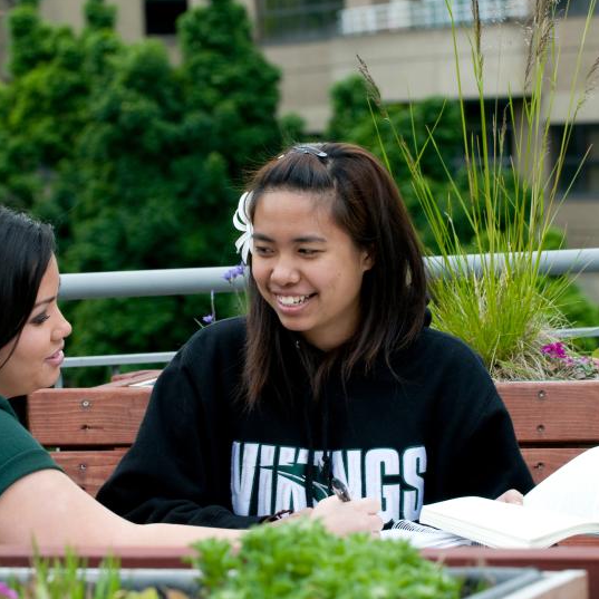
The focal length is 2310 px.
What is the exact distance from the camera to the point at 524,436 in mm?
6200

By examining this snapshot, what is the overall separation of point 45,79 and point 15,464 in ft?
147

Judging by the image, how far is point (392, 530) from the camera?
4659 mm

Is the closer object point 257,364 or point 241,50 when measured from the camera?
point 257,364

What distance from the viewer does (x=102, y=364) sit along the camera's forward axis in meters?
7.78

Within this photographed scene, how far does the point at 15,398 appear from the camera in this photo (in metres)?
5.48

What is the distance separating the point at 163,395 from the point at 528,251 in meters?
2.30

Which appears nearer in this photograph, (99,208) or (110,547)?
(110,547)

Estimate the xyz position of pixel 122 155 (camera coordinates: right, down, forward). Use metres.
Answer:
(-3.32, -2.70, 43.31)

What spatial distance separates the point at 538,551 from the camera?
2.73m

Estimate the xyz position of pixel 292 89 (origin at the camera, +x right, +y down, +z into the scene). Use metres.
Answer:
(-0.16, -5.11, 56.35)

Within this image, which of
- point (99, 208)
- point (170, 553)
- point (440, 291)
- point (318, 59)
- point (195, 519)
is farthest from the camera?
point (318, 59)

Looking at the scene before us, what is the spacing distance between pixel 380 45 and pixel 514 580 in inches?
1835

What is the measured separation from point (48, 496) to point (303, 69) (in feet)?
172

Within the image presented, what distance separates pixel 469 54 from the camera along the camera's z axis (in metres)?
43.4

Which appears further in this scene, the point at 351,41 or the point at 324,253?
the point at 351,41

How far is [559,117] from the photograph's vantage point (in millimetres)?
45957

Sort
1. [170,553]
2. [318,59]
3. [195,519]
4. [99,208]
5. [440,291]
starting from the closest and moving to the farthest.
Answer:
[170,553] → [195,519] → [440,291] → [99,208] → [318,59]

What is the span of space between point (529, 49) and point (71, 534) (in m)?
3.77

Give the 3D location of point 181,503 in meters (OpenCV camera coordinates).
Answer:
(-0.26, 0.45, 5.09)

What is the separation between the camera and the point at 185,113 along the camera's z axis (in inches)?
1724

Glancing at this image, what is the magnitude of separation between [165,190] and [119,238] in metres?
1.23

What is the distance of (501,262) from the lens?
7342mm
